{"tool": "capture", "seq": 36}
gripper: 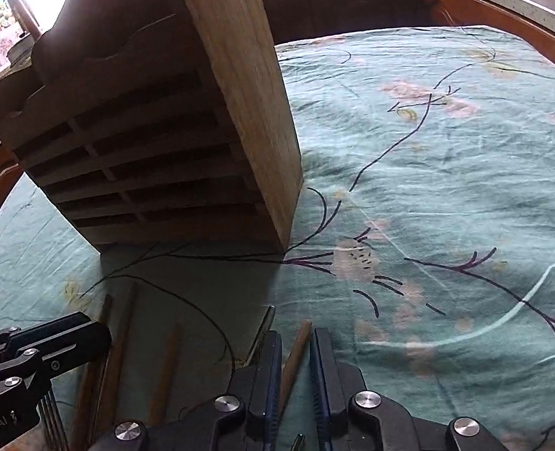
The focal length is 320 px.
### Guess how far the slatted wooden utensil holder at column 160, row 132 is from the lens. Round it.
11 cm

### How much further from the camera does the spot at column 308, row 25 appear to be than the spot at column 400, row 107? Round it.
68 cm

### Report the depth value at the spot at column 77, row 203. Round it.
15 cm

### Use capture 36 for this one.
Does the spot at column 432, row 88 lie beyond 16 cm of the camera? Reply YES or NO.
YES

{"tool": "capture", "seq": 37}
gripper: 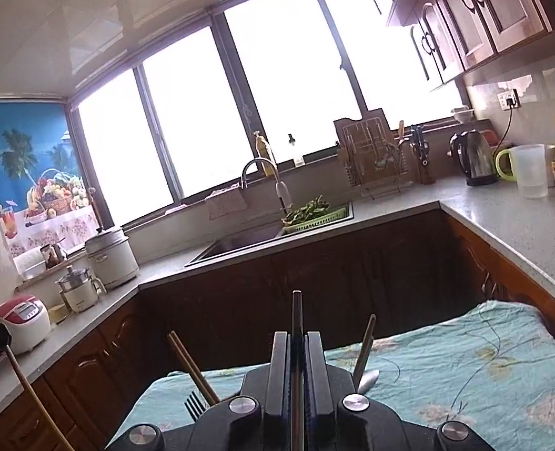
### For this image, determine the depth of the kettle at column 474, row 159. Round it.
104 cm

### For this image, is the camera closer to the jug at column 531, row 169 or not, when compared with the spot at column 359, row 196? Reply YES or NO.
YES

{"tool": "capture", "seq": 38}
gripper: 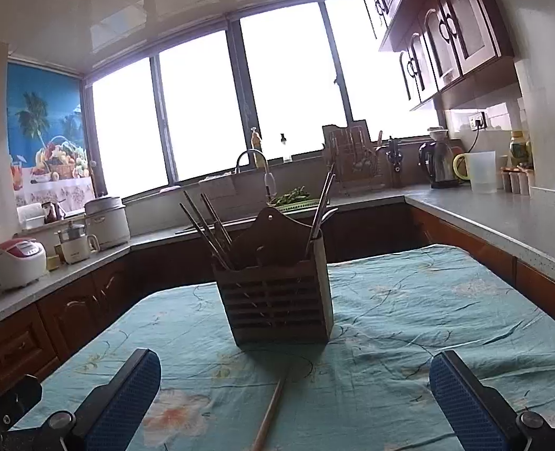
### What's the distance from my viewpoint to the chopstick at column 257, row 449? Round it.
22 cm

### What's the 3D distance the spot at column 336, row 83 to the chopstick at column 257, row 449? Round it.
203 cm

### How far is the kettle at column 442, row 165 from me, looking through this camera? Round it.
129 cm

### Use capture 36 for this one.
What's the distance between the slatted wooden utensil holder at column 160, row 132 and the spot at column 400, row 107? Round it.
16 cm

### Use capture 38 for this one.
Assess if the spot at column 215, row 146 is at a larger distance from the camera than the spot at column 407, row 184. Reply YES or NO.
YES

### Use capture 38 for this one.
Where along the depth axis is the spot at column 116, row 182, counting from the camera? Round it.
222 cm

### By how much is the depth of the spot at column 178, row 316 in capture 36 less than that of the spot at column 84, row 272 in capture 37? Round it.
116 cm

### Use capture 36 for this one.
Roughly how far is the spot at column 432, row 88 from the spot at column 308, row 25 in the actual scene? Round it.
85 cm

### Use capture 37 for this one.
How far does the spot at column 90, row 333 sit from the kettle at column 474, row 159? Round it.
159 cm

